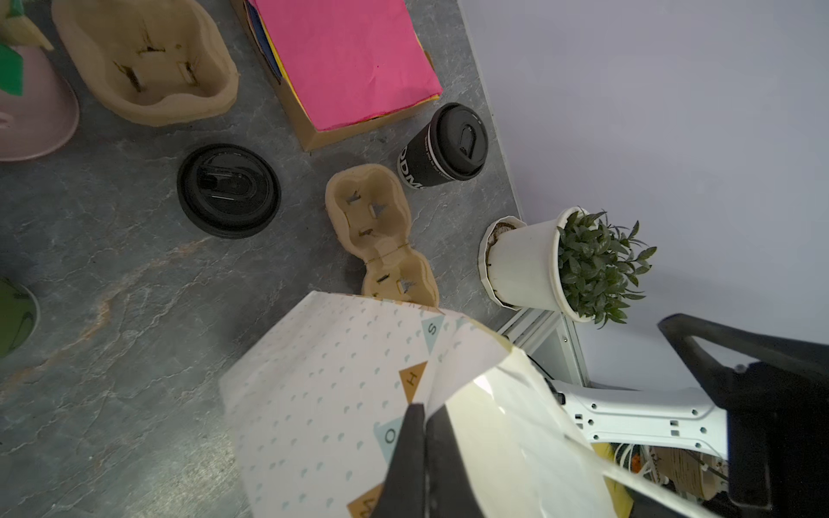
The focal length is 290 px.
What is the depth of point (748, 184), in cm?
39.0
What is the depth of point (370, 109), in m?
0.358
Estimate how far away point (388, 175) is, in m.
0.361
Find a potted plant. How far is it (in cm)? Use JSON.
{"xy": [561, 261], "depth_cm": 41.2}
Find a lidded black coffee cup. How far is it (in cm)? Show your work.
Location: (448, 148)
Opposite edges: (416, 188), (479, 117)
Size in pixels = √((479 − 416)² + (188 − 117)²) = 95 px
True size ≈ 12.1 cm
Distance from the camera = focal length × true size / size in pixels = 290 × 12.1 / 95 = 36.9 cm
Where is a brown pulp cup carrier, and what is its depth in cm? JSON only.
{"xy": [380, 232], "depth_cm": 37.2}
